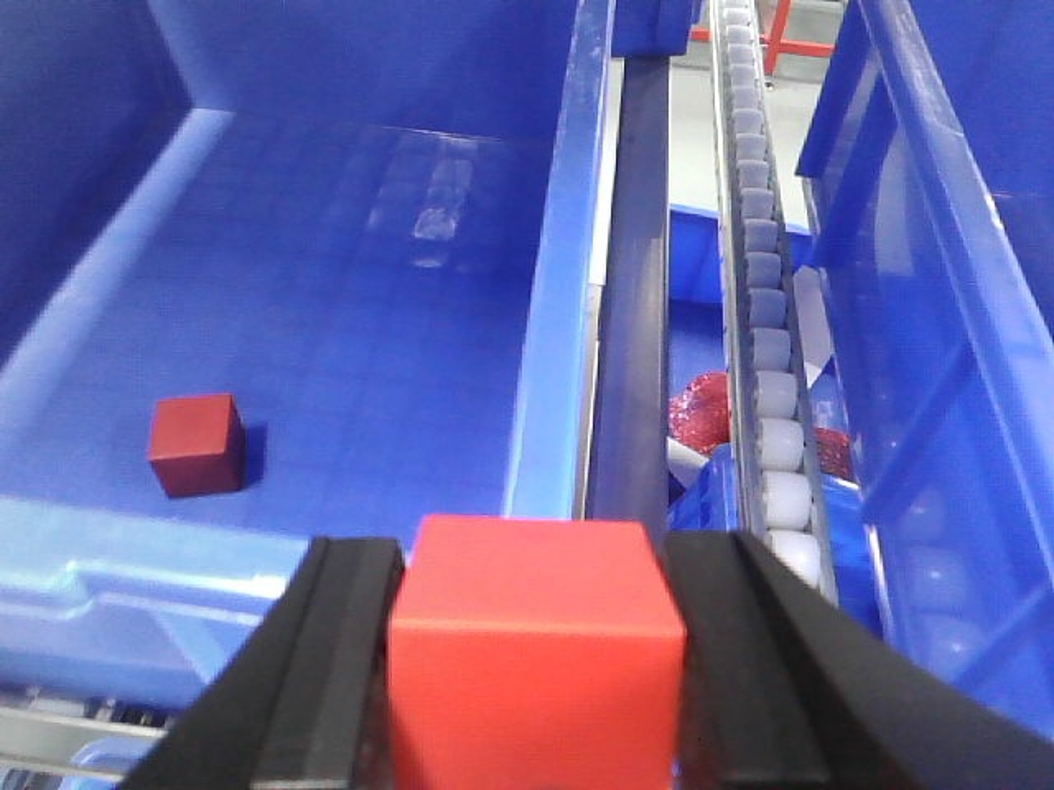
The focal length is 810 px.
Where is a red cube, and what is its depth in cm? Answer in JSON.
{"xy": [195, 453], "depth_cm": 38.0}
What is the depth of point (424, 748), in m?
0.092
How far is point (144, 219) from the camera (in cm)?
54.4
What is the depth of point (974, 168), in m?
0.333
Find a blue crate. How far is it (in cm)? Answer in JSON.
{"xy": [928, 160], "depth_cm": 34.4}
